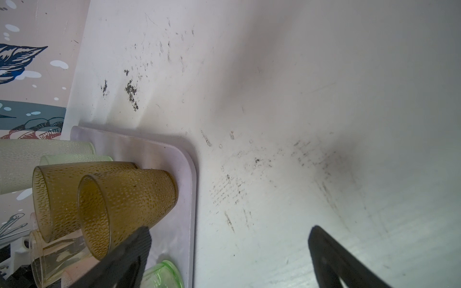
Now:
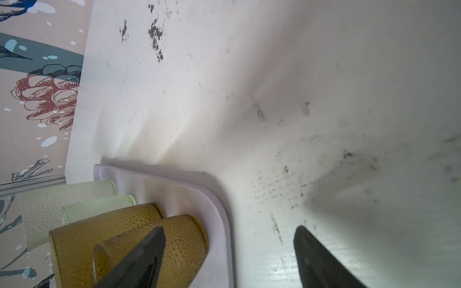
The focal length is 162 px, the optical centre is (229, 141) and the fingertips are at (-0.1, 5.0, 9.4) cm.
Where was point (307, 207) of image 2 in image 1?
[244, 200]
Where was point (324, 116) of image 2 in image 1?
[242, 139]
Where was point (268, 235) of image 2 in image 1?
[224, 228]
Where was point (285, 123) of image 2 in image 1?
[222, 146]
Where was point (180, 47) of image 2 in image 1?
[151, 100]
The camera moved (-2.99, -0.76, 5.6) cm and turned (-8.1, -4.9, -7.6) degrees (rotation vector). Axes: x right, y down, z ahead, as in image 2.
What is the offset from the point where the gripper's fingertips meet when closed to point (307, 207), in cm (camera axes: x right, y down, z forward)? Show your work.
In image 1: (244, 200)
Lens distortion: small
Corrected for the turn = (244, 200) rotated by (8.1, 4.9, 7.6) degrees = (251, 178)
Shift in x = 251 − 307 = -56 px
Pixels from centre = 251 − 229 = 22 px
Depth = (focal length × move right − pixels from centre × move ahead) / shift = (162 × (-2.99) − 22 × 5.6) / (-56) = (-484.38 − 123.2) / (-56) = -607.58 / (-56) = 10.8 cm
Right of the camera ≈ 5.2 cm
Down from the camera ≈ 4.1 cm
From the fingertips = (right, down, depth) − fingertips = (5.2, 4.1, 10.8) − (-0.1, 5.0, 9.4) = (5.3, -0.9, 1.4) cm
Between the fingers? no
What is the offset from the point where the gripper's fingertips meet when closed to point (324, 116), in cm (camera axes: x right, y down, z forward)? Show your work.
In image 1: (242, 139)
Lens distortion: small
Corrected for the turn = (242, 139) rotated by (8.1, 4.9, 7.6) degrees = (258, 119)
Shift in x = 258 − 324 = -66 px
Pixels from centre = 258 − 229 = 29 px
Depth = (focal length × move right − pixels from centre × move ahead) / shift = (162 × (-2.99) − 29 × 5.6) / (-66) = (-484.38 − 162.4) / (-66) = -646.78 / (-66) = 9.8 cm
Right of the camera = (x − centre x) × depth / focal length = (324 − 229) × 9.8 / 162 = 5.7 cm
Down from the camera = (y − centre y) × depth / focal length = (116 − 141) × 9.8 / 162 = -1.5 cm
From the fingertips = (right, down, depth) − fingertips = (5.7, -1.5, 9.8) − (-0.1, 5.0, 9.4) = (5.8, -6.5, 0.4) cm
Between the fingers? no
